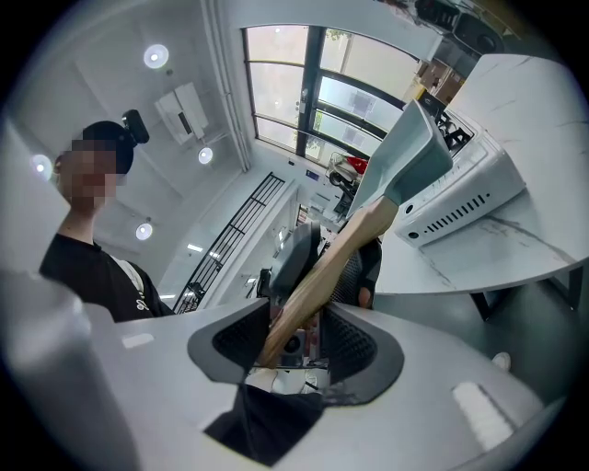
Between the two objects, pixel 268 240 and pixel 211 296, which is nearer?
pixel 211 296

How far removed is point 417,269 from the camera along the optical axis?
0.238 meters

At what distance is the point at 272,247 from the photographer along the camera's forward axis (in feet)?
21.650

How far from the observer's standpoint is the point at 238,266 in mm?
4295

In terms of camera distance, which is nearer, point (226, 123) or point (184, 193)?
point (226, 123)

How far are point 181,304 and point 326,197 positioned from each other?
6.918 m

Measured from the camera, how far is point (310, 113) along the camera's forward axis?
280.1 cm

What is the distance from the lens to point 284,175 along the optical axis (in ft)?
16.768

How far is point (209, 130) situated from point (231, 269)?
4.819 metres

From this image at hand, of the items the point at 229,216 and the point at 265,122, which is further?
the point at 229,216

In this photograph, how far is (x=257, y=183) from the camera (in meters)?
5.269

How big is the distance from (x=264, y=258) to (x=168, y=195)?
474.7 cm

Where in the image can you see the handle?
[331,258]

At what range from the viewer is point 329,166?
365.7cm

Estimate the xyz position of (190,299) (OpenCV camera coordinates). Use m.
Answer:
(-3.975, 2.519, 4.158)

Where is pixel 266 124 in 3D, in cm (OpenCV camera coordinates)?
(-96.7, -354.2, 382.1)

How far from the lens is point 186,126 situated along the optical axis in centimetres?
220.3

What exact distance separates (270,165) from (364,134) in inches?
139.00
